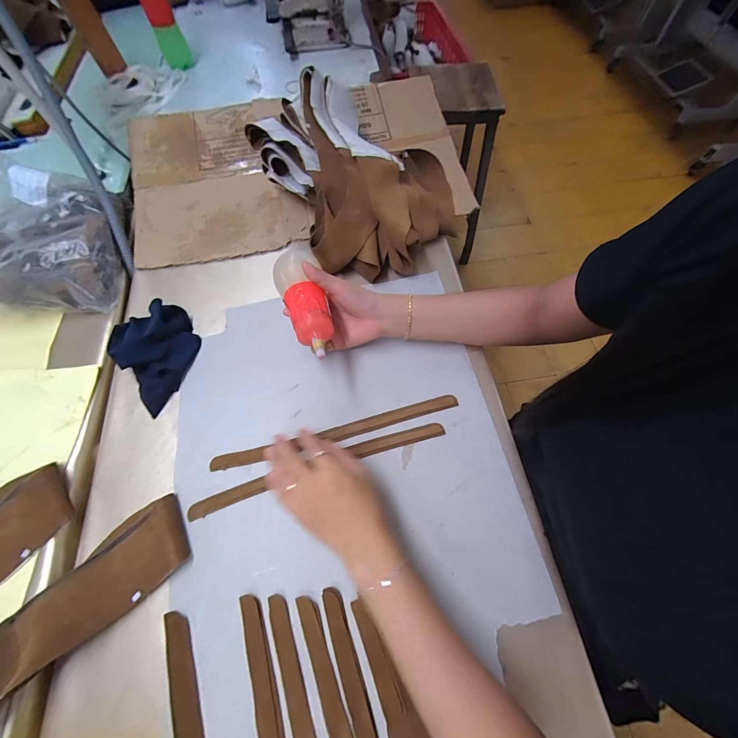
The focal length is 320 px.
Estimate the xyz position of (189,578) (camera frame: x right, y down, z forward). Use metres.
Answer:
(-0.196, 0.229, 0.346)

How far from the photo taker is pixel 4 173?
1.548 feet

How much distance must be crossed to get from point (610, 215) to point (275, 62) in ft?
5.271

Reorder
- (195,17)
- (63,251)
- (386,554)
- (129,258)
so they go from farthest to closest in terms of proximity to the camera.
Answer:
(195,17) → (129,258) → (63,251) → (386,554)

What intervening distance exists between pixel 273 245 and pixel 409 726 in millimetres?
623

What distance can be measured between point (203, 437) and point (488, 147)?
1.157 m

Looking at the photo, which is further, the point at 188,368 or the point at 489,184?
the point at 489,184

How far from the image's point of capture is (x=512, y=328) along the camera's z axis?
407 mm

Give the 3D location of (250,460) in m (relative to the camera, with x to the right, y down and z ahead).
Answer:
(-0.147, 0.114, 0.393)

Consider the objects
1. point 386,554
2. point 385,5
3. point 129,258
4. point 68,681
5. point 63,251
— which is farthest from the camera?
point 385,5

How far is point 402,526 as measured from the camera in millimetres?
360

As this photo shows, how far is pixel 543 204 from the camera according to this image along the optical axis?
1604 millimetres

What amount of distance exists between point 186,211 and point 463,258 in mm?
1162

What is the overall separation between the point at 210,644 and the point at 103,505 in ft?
0.678

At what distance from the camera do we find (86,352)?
46.3 centimetres

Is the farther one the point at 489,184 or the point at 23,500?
the point at 489,184

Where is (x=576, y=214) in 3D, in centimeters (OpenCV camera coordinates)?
(103.0, -76.6, 156.9)

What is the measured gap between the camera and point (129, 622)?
32.9 centimetres

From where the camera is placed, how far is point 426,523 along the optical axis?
361mm

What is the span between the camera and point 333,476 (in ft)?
1.011

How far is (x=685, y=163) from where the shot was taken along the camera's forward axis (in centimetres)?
158.7

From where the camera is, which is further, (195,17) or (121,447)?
(195,17)

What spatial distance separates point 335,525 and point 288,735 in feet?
0.653
